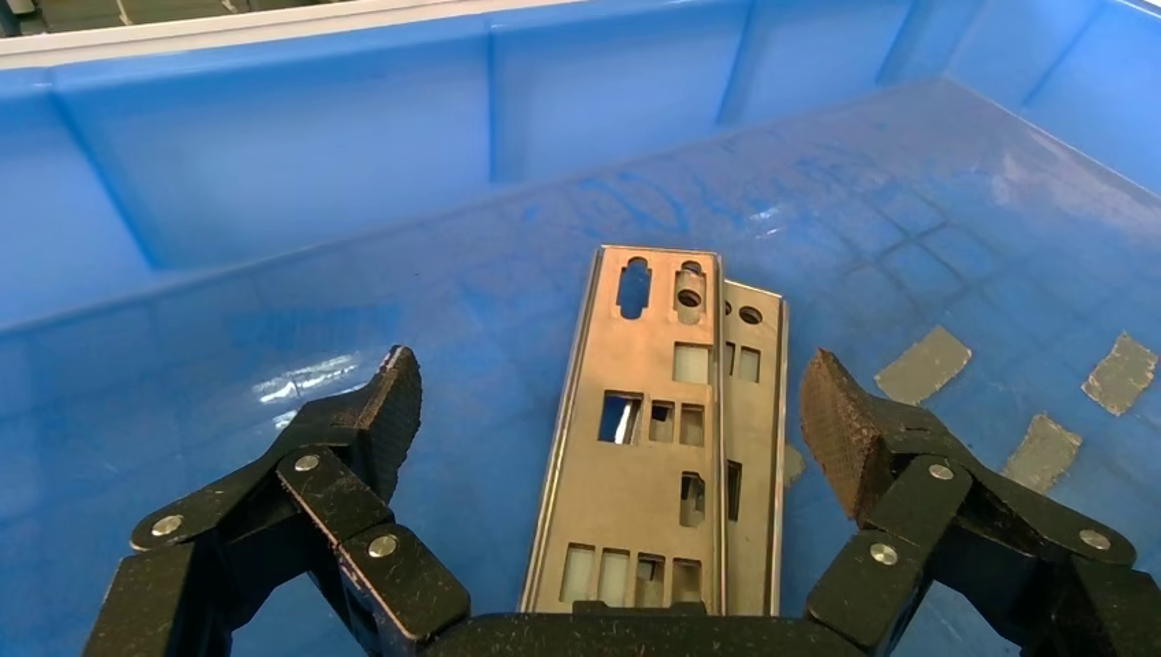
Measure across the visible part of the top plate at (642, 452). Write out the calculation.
Real size ≈ 5.2 cm
Edges: (558, 428), (719, 430)
Apparent size = √((719 - 558)² + (430 - 428)²) = 161 px
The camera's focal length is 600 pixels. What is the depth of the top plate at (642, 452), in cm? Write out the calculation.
Depth = focal length × real size / apparent size = 600 × 5.2 / 161 = 19.4 cm
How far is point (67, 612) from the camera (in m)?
0.159
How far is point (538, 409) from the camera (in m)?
0.213
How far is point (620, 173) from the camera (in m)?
0.312
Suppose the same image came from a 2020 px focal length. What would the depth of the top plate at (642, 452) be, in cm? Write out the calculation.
Depth = focal length × real size / apparent size = 2020 × 5.2 / 161 = 65.2 cm
